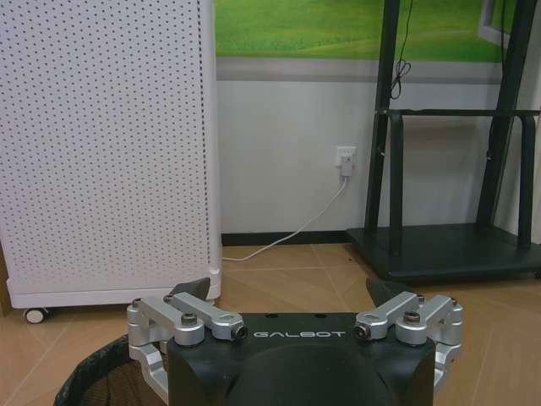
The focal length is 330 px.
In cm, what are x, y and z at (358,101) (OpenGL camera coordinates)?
(35.5, 43.4, -136.7)

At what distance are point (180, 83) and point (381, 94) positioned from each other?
774 mm

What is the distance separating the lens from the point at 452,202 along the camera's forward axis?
1533mm

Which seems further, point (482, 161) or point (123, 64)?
point (482, 161)

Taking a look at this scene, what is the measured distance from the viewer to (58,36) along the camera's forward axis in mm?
736

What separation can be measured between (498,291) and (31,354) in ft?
4.59

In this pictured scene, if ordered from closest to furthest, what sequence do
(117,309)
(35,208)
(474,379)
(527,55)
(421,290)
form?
(474,379) → (35,208) → (117,309) → (421,290) → (527,55)

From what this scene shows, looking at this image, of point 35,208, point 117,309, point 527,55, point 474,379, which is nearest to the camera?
point 474,379

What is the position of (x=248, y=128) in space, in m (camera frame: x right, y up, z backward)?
(-0.097, 0.321, -1.352)

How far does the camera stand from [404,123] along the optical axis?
1.41 m

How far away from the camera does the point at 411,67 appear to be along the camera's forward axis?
135.1 centimetres

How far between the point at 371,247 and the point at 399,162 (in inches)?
12.98

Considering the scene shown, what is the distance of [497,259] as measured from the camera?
1172 millimetres

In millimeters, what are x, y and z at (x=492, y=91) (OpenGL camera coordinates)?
(941, 494, -1412)

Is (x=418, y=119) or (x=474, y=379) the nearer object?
(x=474, y=379)

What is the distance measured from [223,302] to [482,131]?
131.5cm

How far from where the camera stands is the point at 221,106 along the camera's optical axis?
1.31m

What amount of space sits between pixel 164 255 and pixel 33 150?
40.4 cm

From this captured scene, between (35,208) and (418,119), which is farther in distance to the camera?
(418,119)

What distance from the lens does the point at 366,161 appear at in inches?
56.75

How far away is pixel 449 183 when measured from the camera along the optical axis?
1506mm

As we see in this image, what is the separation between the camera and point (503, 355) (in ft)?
2.72

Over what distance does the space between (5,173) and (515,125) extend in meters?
1.78
